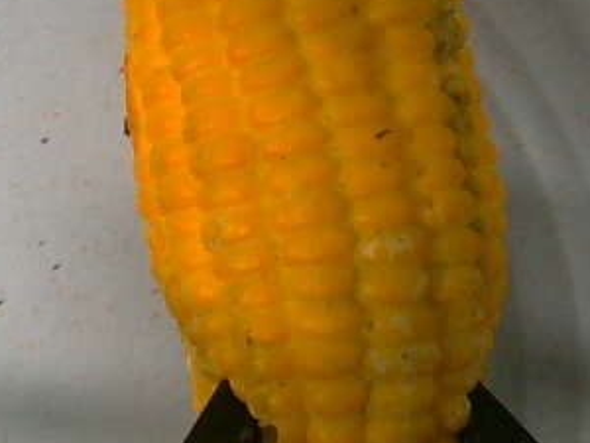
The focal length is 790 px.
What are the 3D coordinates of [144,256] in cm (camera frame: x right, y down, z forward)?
(-2.5, 0.6, 12.8)

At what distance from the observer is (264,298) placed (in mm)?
82

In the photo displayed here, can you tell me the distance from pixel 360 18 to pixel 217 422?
46mm

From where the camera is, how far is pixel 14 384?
0.423 ft

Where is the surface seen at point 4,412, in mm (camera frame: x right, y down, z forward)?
(-48, 32, 129)

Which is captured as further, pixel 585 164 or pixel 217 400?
pixel 585 164

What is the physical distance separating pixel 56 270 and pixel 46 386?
0.064ft

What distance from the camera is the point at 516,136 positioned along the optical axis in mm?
121

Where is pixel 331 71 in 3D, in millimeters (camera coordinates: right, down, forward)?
(4, -16, 82)

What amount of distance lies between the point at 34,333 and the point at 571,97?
9.2 centimetres

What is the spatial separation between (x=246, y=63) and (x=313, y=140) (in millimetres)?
11

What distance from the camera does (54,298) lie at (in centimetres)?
12.9

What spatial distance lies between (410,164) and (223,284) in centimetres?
2.4

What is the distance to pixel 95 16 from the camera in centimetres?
12.7

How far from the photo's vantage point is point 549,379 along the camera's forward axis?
0.129 meters

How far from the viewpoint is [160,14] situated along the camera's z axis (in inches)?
3.48

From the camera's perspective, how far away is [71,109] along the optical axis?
127mm

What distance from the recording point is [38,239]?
0.128 m

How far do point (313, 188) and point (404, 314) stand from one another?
0.62 inches

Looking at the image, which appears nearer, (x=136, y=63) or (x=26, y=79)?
(x=136, y=63)

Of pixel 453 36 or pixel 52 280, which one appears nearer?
pixel 453 36
